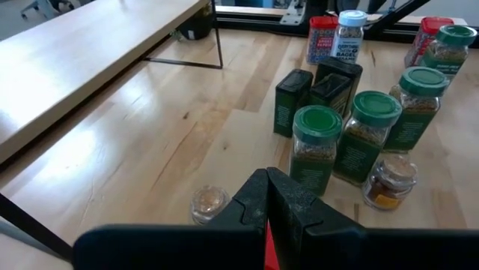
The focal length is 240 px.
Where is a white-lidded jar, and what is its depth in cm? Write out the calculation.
Location: (353, 18)
Opposite edges: (335, 31), (362, 38)
Apparent span = √((362 − 335)² + (38 − 31)²) = 28 px
True span ≈ 4.8 cm
Depth = focal length × true span ÷ apparent span = 240 × 4.8 ÷ 28 = 41.1 cm
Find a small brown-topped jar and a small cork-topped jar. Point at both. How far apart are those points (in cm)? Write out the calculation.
Small brown-topped jar: pixel (391, 180), depth ≈ 24.2 cm
Small cork-topped jar: pixel (210, 201), depth ≈ 22.8 cm
Difference across the image ≈ 18.1 cm
Depth difference = 24.2 − 22.8 = 1.4 cm
Straight-line distance = √(difference across the image² + depth difference²) = √(18.1² + 1.4²) = 18.2 cm
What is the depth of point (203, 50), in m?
0.587
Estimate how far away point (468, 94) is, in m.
0.408
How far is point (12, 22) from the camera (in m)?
3.240
